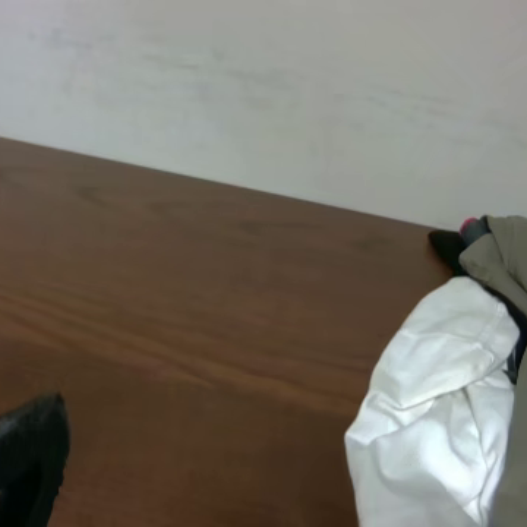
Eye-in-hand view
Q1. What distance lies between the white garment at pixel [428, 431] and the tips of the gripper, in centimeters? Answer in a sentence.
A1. Right now, the white garment is 22.3cm from the gripper tips.

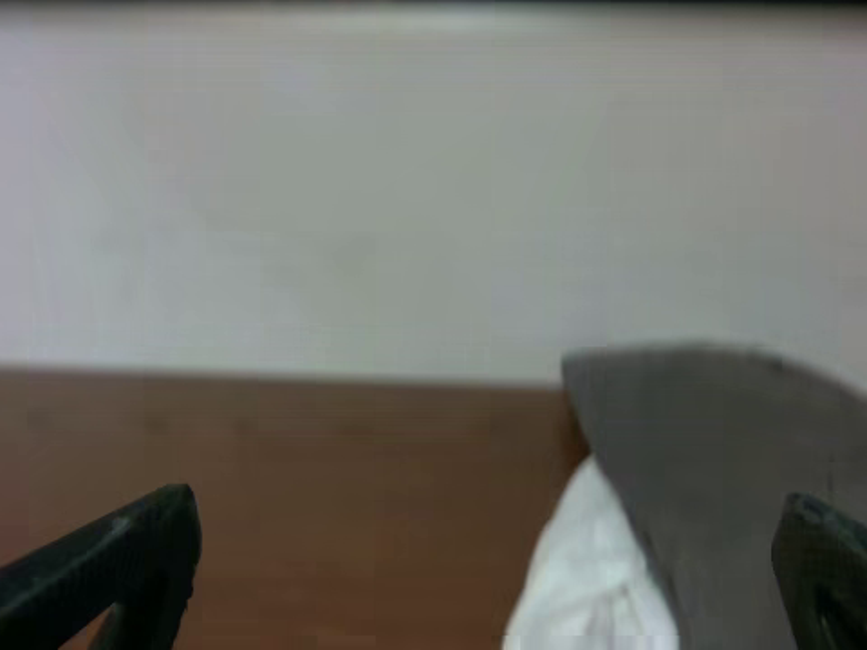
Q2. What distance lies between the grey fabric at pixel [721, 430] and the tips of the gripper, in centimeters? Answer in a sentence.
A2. Right now, the grey fabric is 37.5cm from the gripper tips.

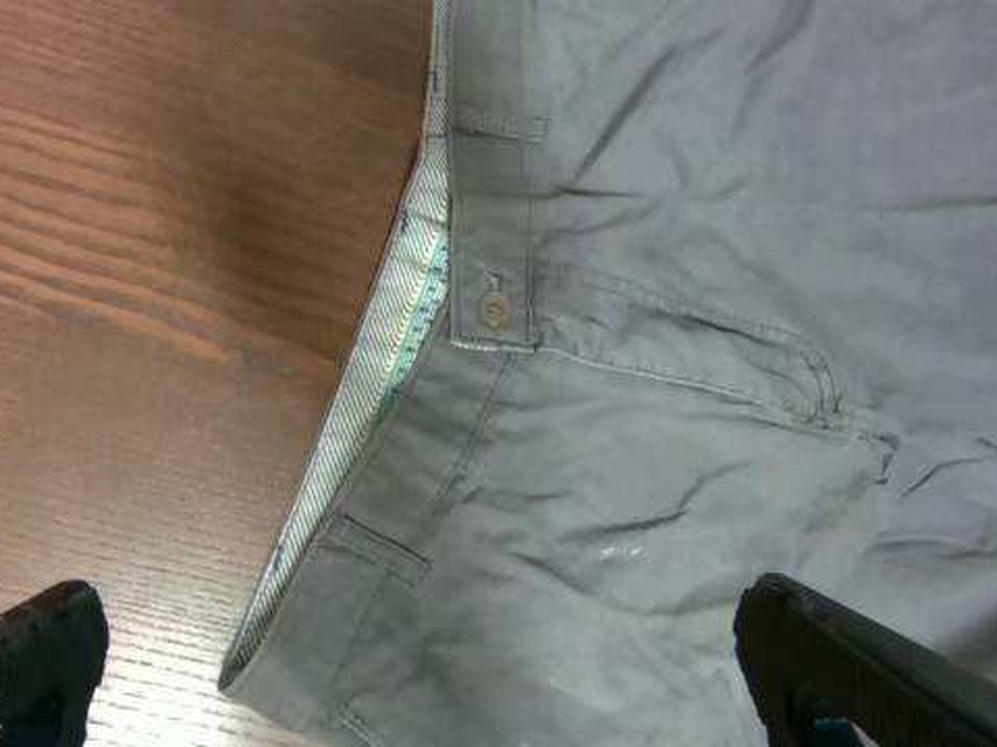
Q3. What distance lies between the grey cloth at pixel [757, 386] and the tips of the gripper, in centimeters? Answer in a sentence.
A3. Right now, the grey cloth is 28.1cm from the gripper tips.

